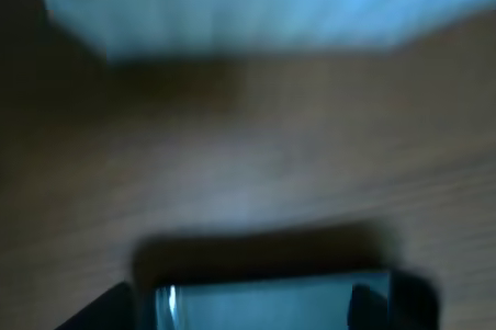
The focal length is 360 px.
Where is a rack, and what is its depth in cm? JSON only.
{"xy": [268, 8], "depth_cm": 20.1}
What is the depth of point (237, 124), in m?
0.231
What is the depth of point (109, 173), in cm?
22.5
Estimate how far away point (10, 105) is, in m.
0.214
